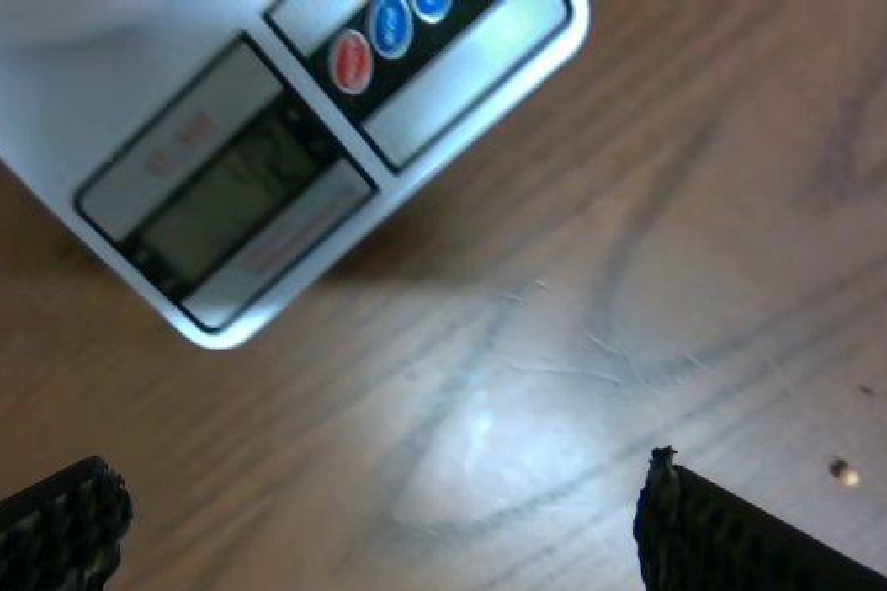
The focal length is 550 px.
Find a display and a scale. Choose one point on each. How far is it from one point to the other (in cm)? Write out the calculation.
Display: at (265, 169), depth: about 15.3 cm
Scale: at (223, 133), depth: about 14.9 cm
Offset in the image plane: about 1.4 cm
Depth offset = 15.3 - 14.9 = 0.4 cm
Total distance = sqrt(offset in the image plane^2 + depth offset^2) = sqrt(1.4^2 + 0.4^2) = 1.5 cm
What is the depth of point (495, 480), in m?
0.19
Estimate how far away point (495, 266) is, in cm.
17.9
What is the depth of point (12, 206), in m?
0.17
